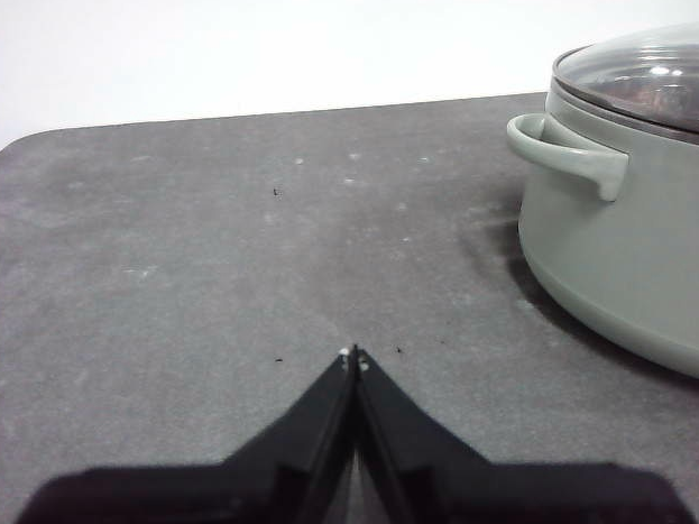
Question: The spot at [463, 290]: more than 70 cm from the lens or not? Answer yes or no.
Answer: No

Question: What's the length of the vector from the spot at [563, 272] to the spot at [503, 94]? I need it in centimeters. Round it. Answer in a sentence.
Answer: The actual distance between the spot at [563, 272] and the spot at [503, 94] is close to 56 cm.

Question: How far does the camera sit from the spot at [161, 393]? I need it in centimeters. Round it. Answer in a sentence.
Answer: Relative to the camera, the spot at [161, 393] sits at a depth of 29 cm.

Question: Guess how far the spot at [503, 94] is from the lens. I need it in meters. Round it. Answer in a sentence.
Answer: The z-distance from the camera to the spot at [503, 94] is 0.78 m.

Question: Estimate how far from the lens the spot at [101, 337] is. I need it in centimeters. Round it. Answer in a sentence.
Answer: The camera is separated from the spot at [101, 337] by 33 cm.

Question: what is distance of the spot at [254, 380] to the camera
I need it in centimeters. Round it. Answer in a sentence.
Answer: The range from the camera to the spot at [254, 380] is 30 cm.

